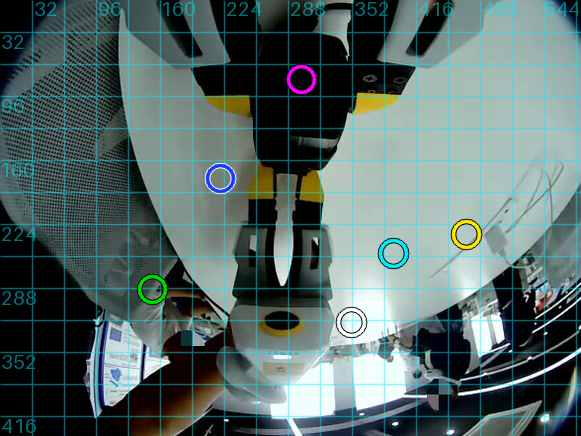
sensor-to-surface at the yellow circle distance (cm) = 29.8
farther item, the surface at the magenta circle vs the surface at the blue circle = surface at the blue circle
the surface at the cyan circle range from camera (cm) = 32.9
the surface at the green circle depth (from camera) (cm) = 29.6
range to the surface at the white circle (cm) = 78.1
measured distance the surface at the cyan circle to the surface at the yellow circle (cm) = 16.7
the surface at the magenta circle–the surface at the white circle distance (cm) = 90.2
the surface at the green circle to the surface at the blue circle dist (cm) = 25.5
